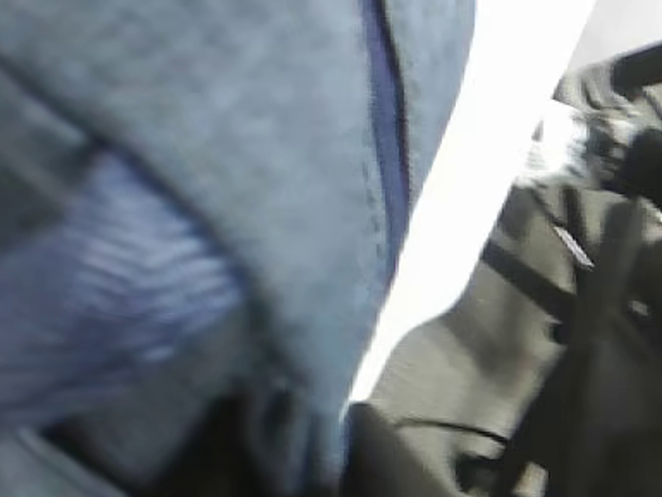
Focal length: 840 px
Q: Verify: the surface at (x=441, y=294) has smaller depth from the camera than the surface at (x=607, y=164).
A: yes
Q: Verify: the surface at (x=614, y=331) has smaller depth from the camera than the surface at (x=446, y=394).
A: yes
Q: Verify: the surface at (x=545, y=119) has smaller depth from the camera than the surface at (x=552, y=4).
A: no
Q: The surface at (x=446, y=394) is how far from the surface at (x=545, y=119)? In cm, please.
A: 53.6 centimeters
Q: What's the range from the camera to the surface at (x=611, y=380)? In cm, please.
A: 48.5 centimeters
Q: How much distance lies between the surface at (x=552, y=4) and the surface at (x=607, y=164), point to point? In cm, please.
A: 61.7 centimeters
